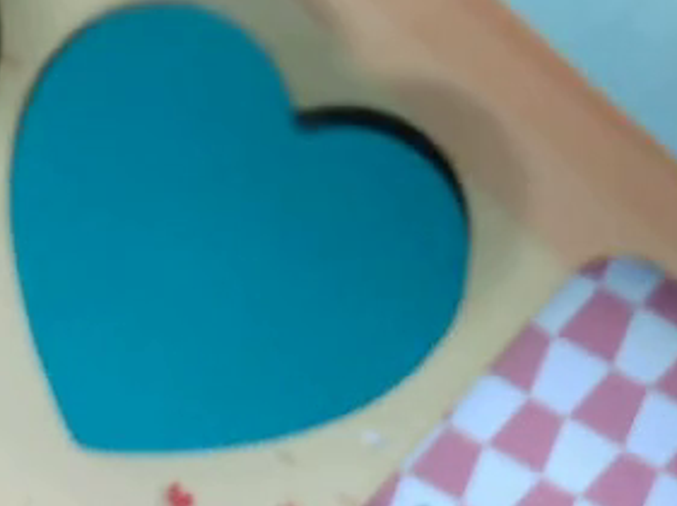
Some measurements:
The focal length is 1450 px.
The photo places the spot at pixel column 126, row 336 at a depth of 0.079m.
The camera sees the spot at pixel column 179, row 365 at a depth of 0.079m.
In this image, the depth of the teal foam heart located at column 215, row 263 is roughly 0.078m.
